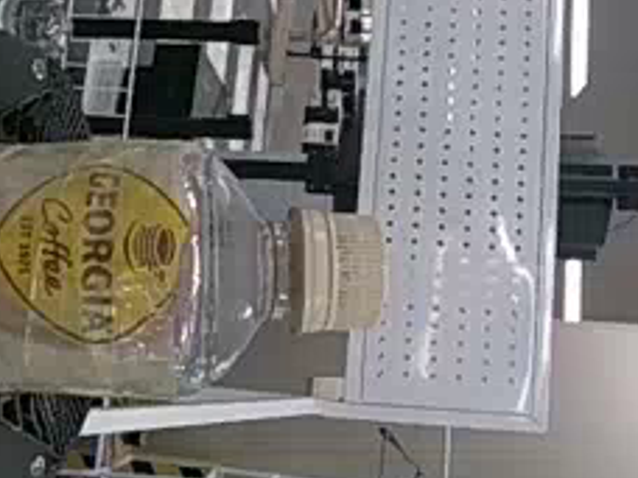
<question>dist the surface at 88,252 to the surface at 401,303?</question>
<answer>47.1 cm</answer>
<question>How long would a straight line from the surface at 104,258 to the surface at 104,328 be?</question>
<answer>1.4 cm</answer>
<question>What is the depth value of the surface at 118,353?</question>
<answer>11.9 cm</answer>
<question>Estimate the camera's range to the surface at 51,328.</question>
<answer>11.5 cm</answer>
